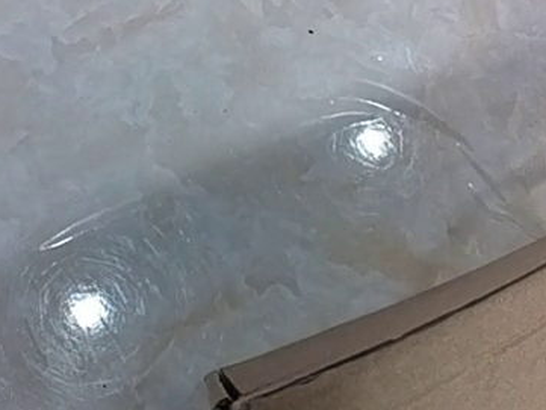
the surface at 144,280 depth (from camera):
21.6 centimeters
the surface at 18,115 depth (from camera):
22.6 centimeters
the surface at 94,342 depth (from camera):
20.4 centimeters
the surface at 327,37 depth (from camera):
27.0 centimeters
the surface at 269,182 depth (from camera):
24.0 centimeters
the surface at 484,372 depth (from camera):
12.6 centimeters
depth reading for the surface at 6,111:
22.6 centimeters
